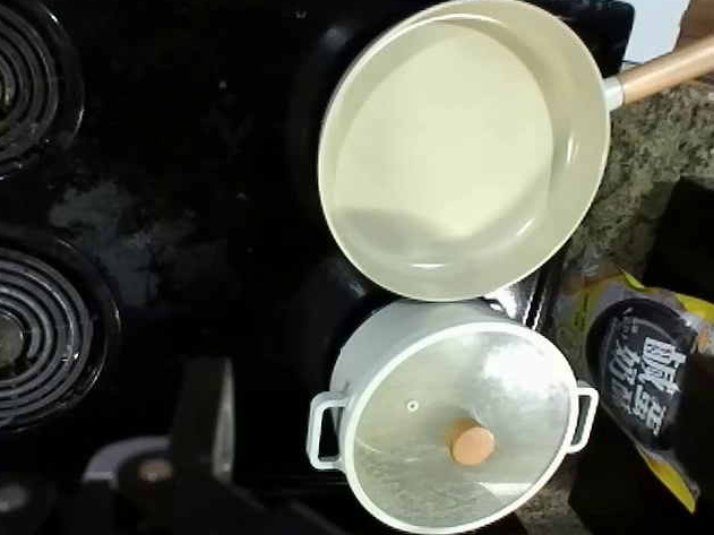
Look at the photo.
Compute the depth of the black stove at <209, 127> in camera coordinates.
77 cm
Can you tell how far the snack bag at <634, 354> is from the camera?
88 cm
What's the distance from my viewpoint to the lidded pot at <412, 434>?
83 cm
What's the distance to the surface at <312, 136> from the camera position?
80 cm
